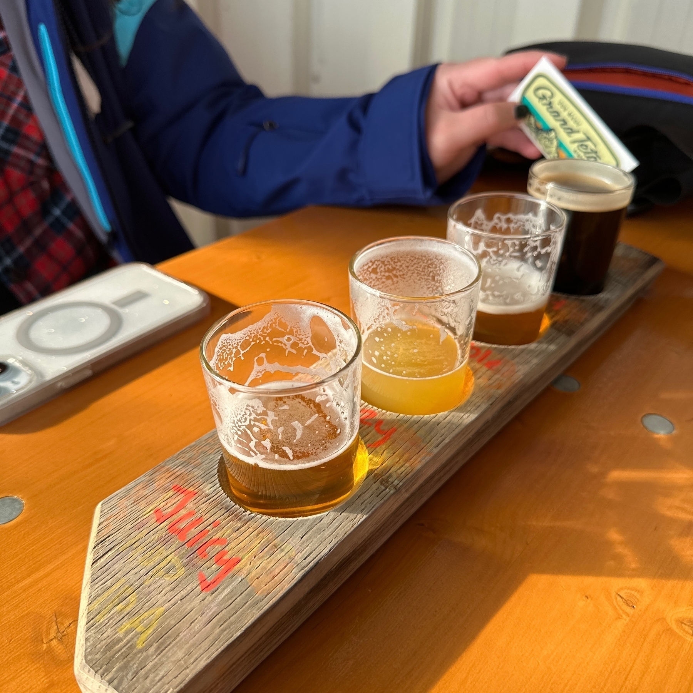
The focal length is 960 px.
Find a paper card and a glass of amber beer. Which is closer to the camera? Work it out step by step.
Paper card: pixel (566, 120), depth ≈ 58.3 cm
Glass of amber beer: pixel (287, 405), depth ≈ 36.9 cm
Comparison: 36.9 < 58.3
Closer: glass of amber beer
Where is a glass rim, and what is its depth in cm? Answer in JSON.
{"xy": [288, 389], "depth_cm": 35.7}
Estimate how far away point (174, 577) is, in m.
0.370
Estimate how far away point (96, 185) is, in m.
0.666
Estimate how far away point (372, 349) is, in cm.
44.5
